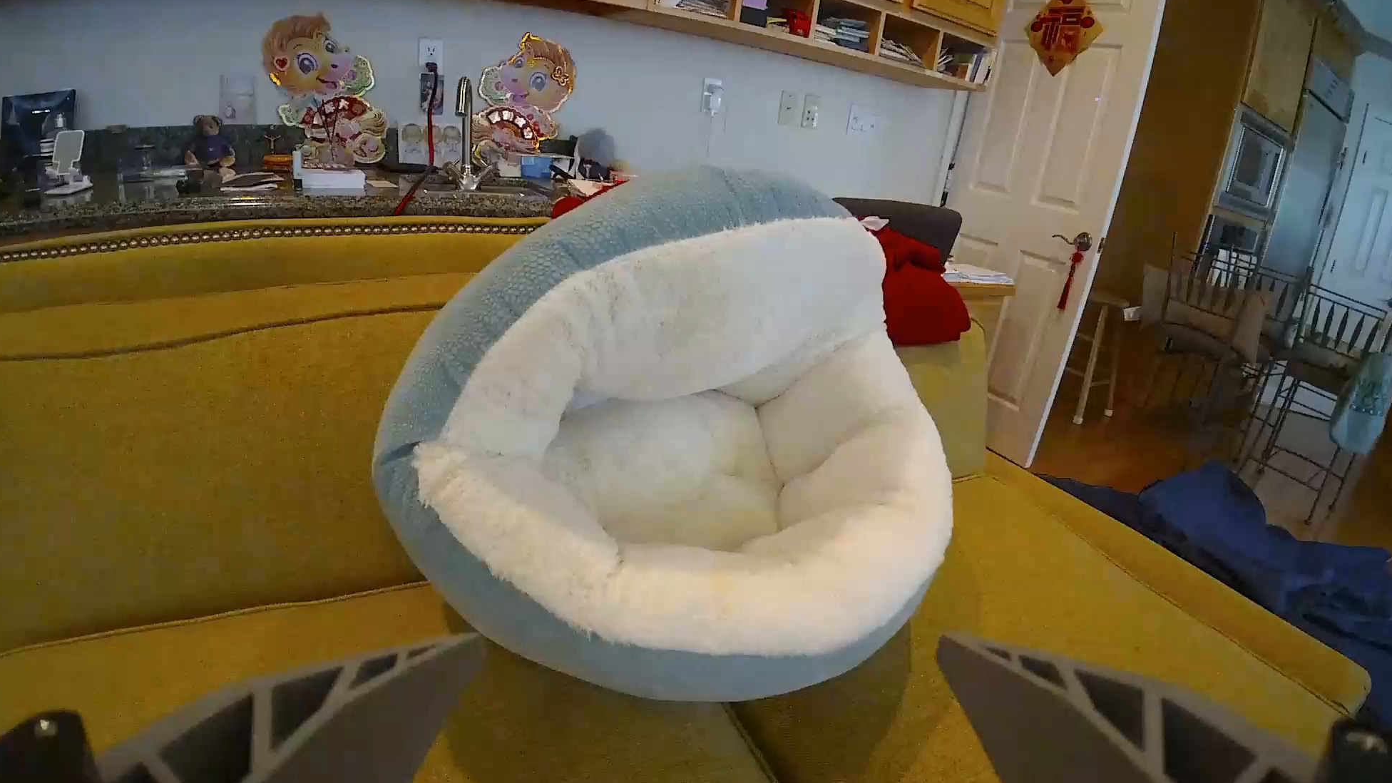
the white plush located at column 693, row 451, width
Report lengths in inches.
9.6 in
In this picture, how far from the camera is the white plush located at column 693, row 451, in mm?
639 mm
